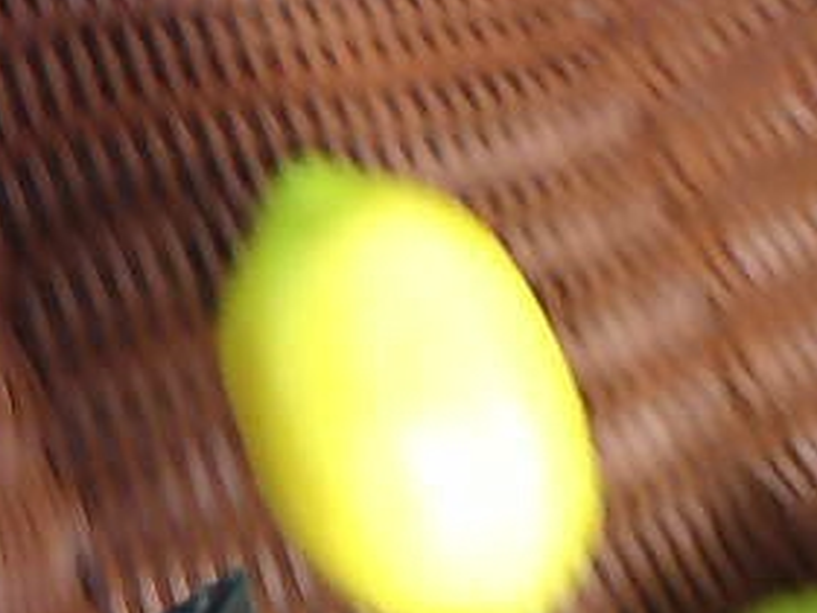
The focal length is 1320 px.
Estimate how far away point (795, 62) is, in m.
0.251
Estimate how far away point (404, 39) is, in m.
0.268
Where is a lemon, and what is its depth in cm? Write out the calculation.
Pixel: (404, 395)
Edges: (248, 453), (559, 344)
Size in the image = sqrt((559 - 248)^2 + (453 - 344)^2) = 330 px
Actual size: about 5.2 cm
Distance = focal length * actual size / size in the image = 1320 * 5.2 / 330 = 20.8 cm
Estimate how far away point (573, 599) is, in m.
0.252
